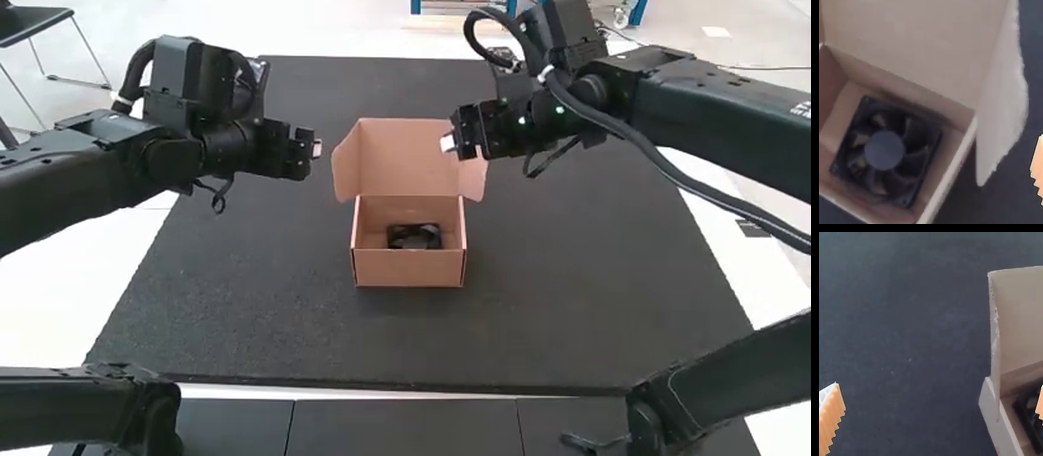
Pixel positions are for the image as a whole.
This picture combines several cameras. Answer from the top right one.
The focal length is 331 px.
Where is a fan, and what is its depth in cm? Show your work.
Pixel: (886, 151)
Edges: (846, 133), (926, 168)
Size in pixels = √((926 - 846)² + (168 - 133)²) = 87 px
Real size ≈ 9.2 cm
Depth = focal length × real size / size in pixels = 331 × 9.2 / 87 = 35.0 cm
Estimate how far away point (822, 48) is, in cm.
32.2
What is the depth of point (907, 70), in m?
0.291
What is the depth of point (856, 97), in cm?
39.0
